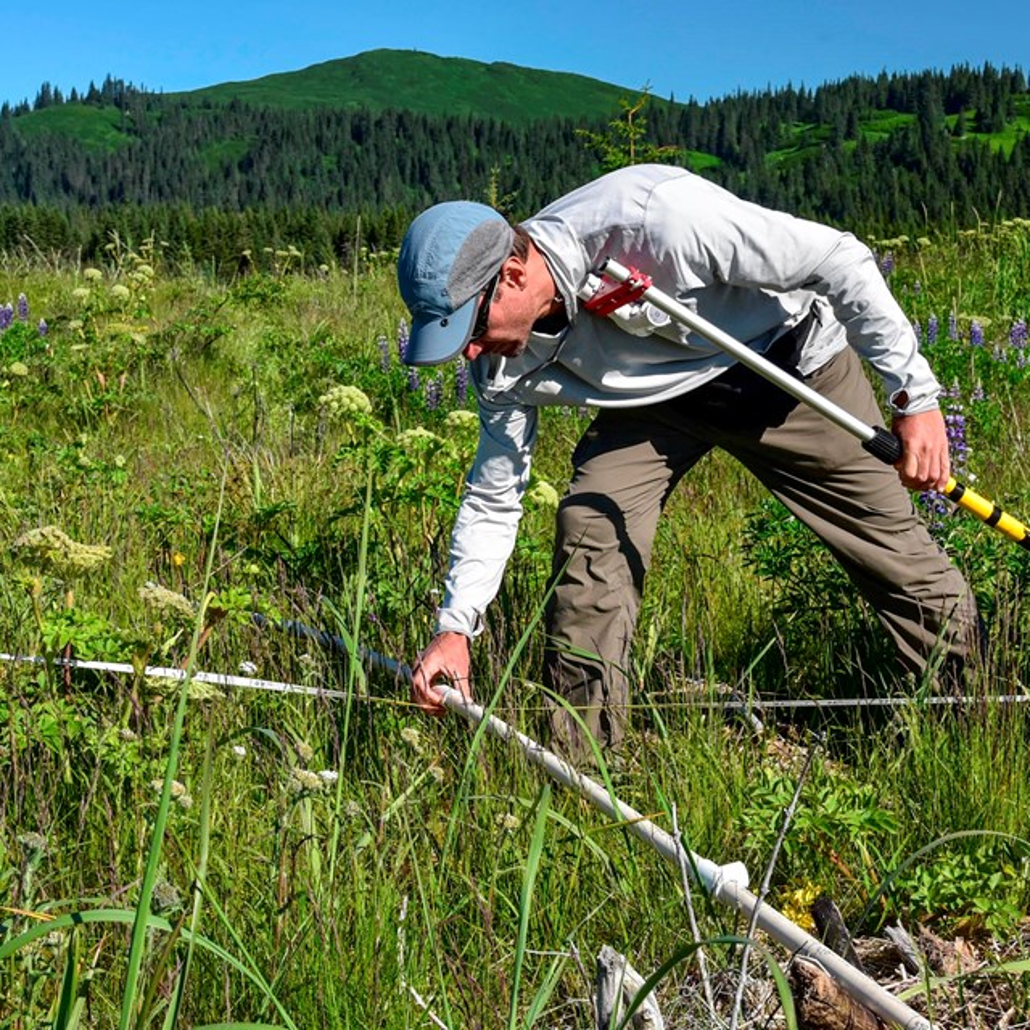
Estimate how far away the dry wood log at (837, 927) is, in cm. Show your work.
Edges: (823, 894), (857, 968)
Actual size ≈ 14.7 cm
Size in the image = sqrt((857 - 823)^2 + (968 - 894)^2) = 81 px
Focal length ≈ 1230 px
Depth = focal length * actual size / size in the image = 1230 * 14.7 / 81 = 223.2 cm
